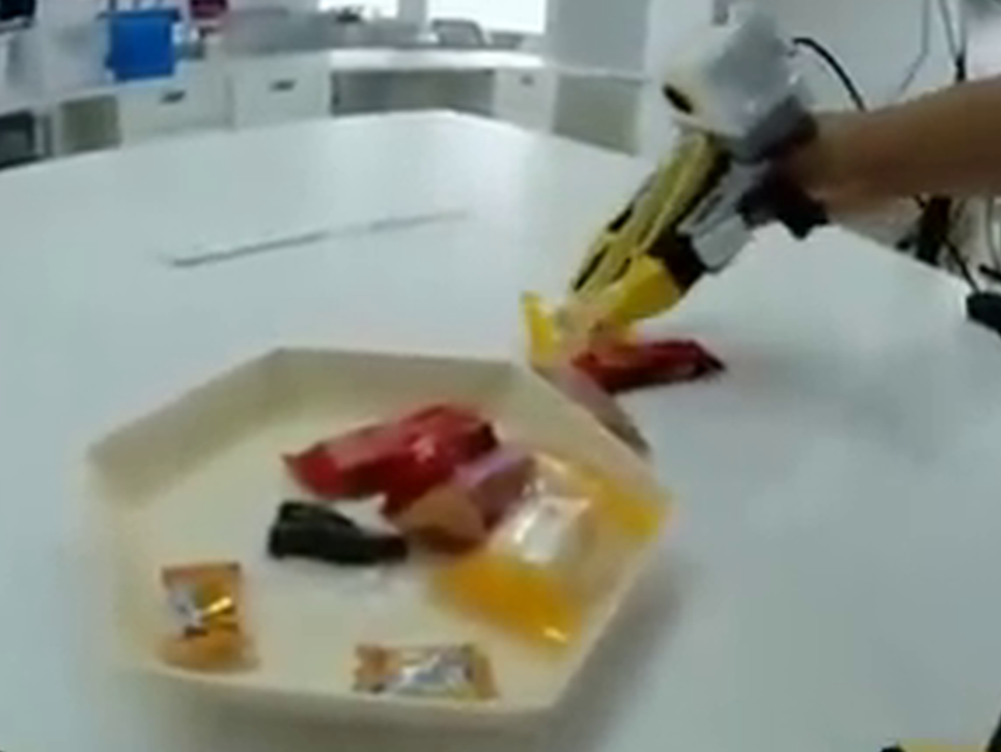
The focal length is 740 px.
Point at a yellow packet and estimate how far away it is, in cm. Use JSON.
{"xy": [530, 575], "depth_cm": 23.9}
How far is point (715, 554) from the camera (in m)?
0.286
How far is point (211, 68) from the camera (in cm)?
223.6
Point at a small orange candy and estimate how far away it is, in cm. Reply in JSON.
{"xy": [208, 617], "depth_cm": 22.7}
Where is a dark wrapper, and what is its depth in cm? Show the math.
Location: (327, 533)
Opposite edges: (272, 526), (407, 546)
Size in the image = sqrt((407 - 272)^2 + (546 - 526)^2) = 136 px
Actual size: about 4.9 cm
Distance from the camera = focal length * actual size / size in the image = 740 * 4.9 / 136 = 26.7 cm
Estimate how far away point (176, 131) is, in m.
2.220
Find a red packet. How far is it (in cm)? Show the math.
Location: (390, 445)
Opposite edges: (307, 492), (496, 429)
Size in the image = sqrt((496 - 307)^2 + (492 - 429)^2) = 199 px
Actual size: about 8.7 cm
Distance from the camera = focal length * actual size / size in the image = 740 * 8.7 / 199 = 32.4 cm
